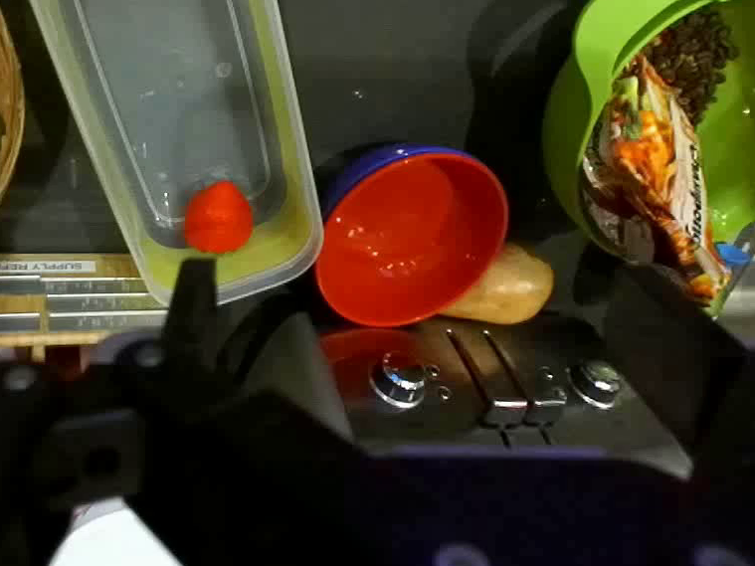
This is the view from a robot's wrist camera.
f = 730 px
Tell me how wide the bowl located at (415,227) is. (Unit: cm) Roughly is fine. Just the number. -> 14
